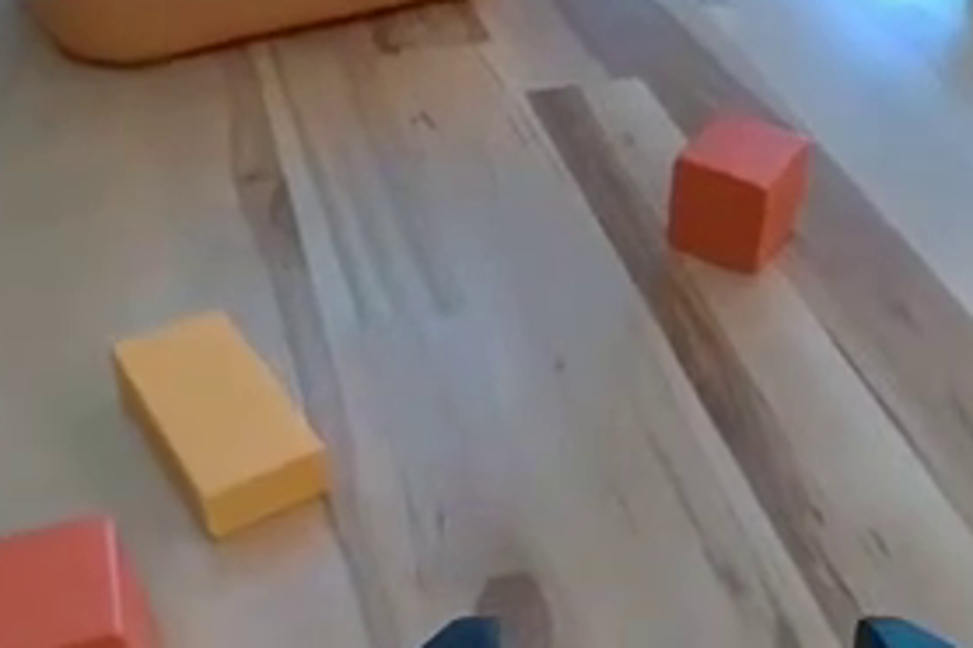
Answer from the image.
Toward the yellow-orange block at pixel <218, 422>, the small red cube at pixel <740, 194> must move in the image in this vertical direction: down.
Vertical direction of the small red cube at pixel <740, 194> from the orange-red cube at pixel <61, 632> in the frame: up
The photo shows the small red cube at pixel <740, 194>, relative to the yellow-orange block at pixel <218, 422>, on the right.
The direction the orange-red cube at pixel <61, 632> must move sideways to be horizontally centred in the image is right.
